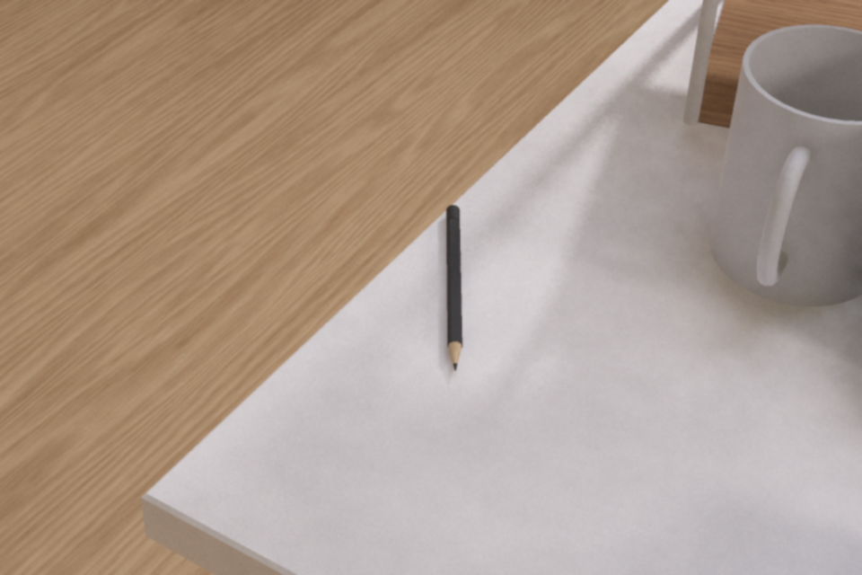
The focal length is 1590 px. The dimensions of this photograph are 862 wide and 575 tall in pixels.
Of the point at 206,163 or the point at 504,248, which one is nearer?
the point at 504,248

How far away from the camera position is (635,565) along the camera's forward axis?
27.07 inches

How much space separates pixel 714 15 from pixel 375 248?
1216 millimetres

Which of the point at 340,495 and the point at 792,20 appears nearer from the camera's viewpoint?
the point at 340,495

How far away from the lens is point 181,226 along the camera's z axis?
2.112 meters

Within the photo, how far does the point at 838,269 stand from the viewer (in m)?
0.811

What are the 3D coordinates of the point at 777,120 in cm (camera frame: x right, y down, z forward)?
(16.7, -8.0, 76.7)

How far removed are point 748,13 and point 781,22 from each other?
0.87 inches

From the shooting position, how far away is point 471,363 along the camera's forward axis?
0.782 meters

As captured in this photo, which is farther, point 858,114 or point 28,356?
point 28,356

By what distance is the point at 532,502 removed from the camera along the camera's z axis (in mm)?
713

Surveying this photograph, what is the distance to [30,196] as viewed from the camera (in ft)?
7.059

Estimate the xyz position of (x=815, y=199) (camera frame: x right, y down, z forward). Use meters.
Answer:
(0.189, -0.043, 0.782)

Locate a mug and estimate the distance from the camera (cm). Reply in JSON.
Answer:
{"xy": [795, 169], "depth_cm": 75.2}

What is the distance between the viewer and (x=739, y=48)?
100.1 cm

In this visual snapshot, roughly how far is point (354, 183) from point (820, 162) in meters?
1.464

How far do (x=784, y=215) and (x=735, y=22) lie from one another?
306 millimetres

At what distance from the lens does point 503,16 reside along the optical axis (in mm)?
2560
